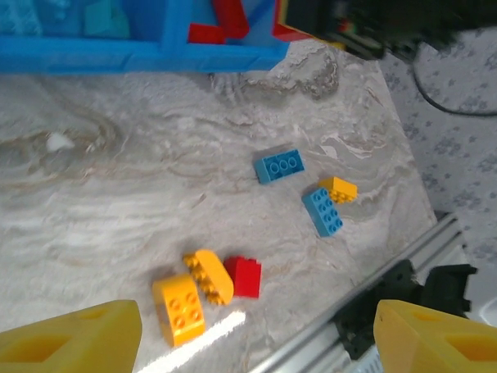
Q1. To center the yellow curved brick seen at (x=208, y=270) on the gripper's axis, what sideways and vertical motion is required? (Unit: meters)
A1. 0.048 to the left / 0.132 down

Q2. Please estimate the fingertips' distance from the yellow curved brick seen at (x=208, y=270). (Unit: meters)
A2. 0.234

